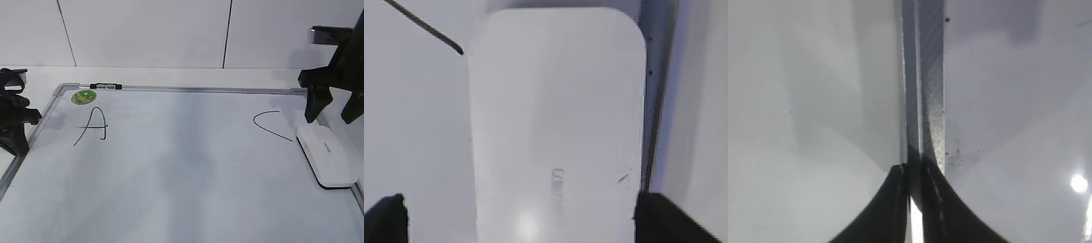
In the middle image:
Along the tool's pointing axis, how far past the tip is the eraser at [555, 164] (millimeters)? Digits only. 56
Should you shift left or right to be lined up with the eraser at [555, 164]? right
